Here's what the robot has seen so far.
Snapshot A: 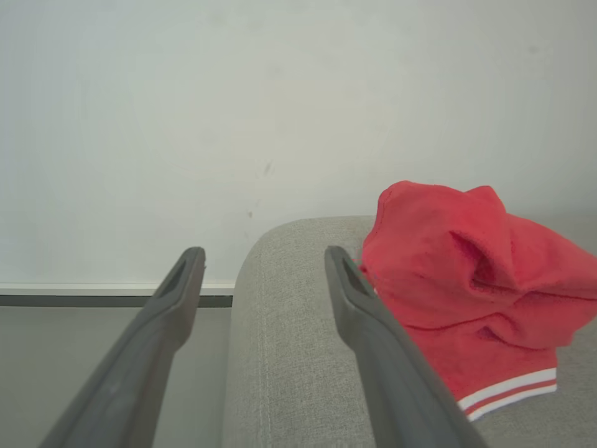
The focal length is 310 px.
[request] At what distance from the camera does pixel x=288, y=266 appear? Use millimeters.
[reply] 334
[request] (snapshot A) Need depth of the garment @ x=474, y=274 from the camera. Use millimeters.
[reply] 184
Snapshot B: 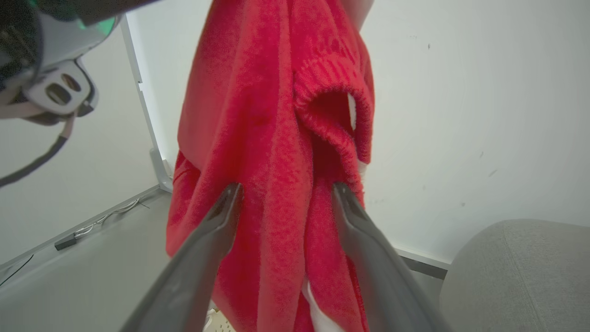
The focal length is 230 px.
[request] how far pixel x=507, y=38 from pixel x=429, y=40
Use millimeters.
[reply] 128
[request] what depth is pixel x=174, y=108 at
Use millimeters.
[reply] 856
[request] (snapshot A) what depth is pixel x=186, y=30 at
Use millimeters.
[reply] 404
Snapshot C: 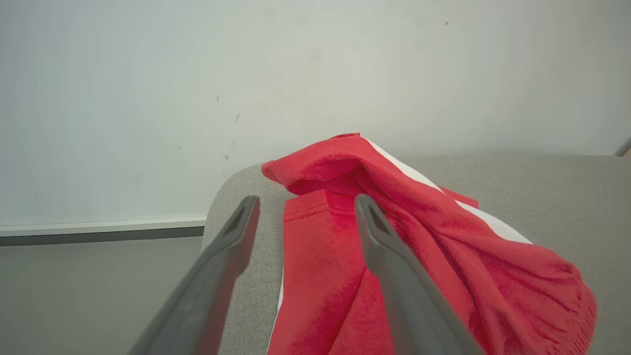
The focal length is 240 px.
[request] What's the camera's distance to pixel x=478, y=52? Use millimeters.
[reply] 430
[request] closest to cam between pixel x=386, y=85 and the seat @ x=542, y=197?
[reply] seat @ x=542, y=197
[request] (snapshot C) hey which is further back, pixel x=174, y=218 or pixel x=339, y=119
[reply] pixel x=174, y=218
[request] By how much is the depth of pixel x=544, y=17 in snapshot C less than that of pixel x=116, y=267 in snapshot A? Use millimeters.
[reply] 196
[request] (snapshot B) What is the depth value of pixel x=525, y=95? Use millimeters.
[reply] 401
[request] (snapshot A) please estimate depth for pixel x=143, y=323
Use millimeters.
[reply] 78
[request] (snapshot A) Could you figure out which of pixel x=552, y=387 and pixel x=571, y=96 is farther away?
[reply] pixel x=571, y=96
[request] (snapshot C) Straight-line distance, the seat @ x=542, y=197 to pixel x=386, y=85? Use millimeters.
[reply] 308
